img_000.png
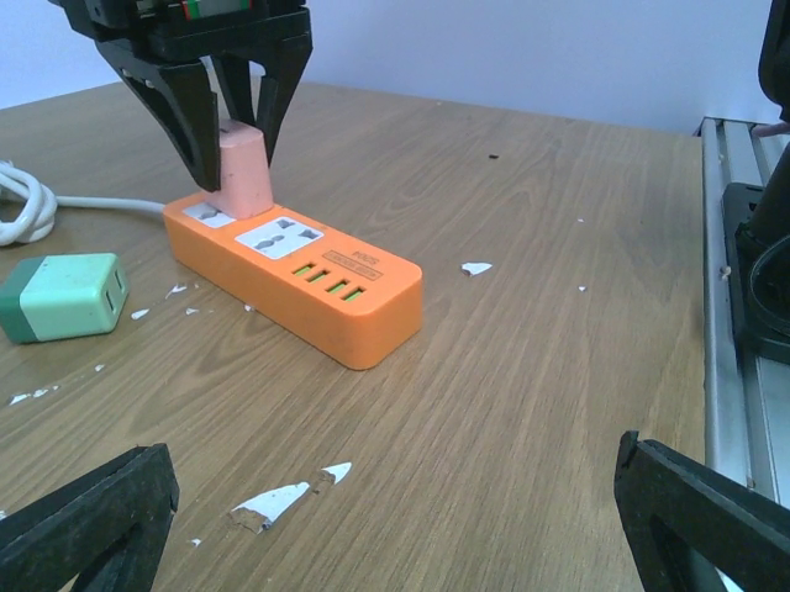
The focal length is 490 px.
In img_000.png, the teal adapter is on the left.
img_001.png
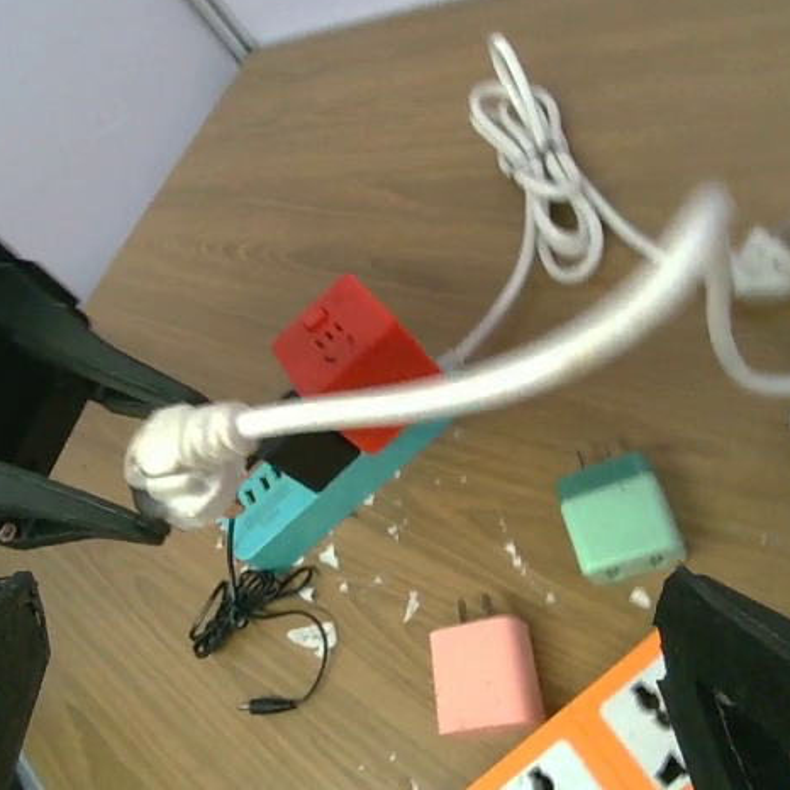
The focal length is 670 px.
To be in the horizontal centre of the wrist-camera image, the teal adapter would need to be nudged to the left.
